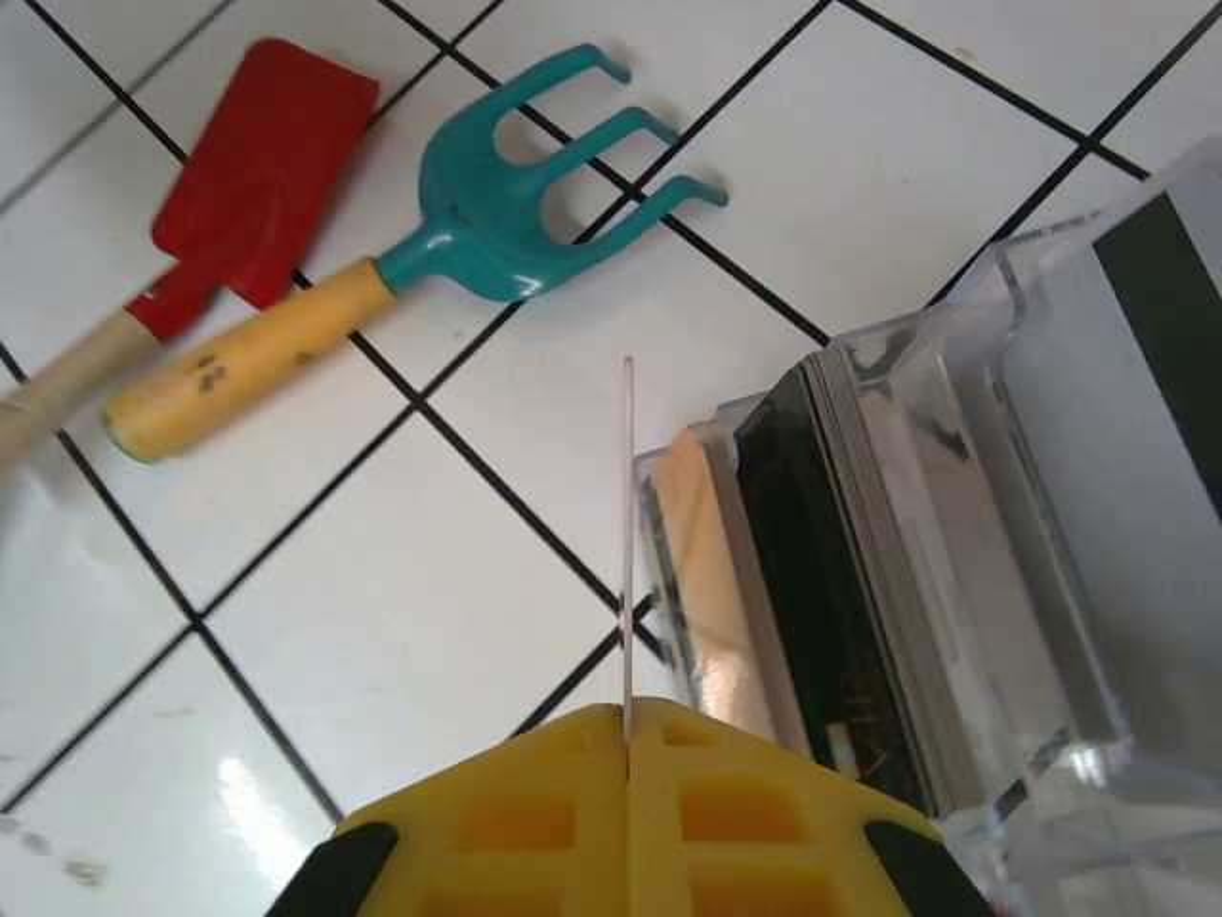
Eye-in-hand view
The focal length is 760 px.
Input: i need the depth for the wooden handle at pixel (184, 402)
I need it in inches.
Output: 9.3 inches
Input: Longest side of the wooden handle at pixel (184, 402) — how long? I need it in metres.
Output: 0.099 metres
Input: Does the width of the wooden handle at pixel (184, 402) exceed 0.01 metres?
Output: yep
